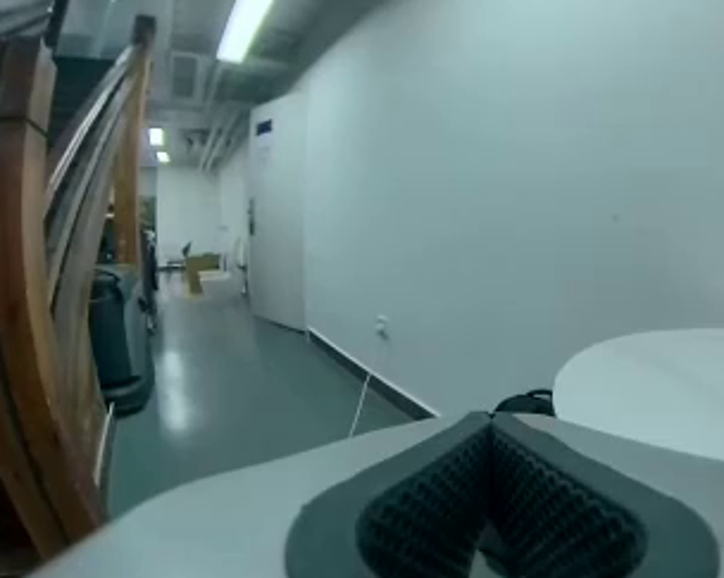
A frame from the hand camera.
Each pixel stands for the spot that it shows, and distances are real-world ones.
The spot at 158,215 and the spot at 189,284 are 99 cm apart.
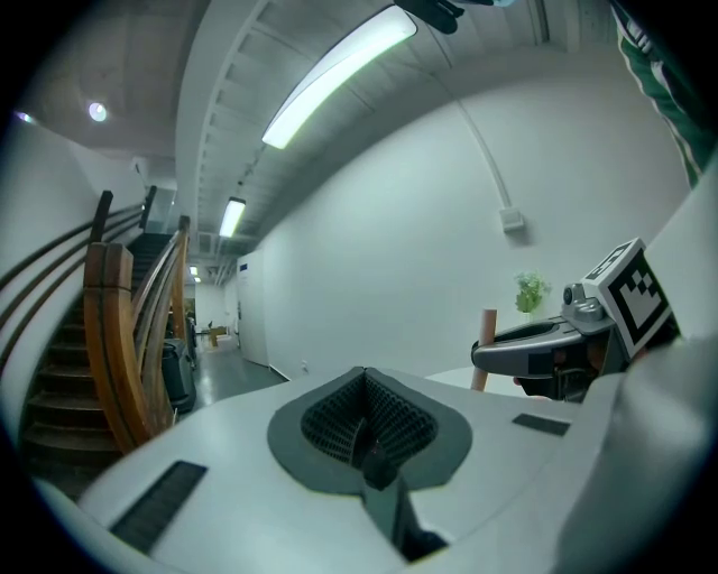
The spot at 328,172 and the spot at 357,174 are 43 cm apart.
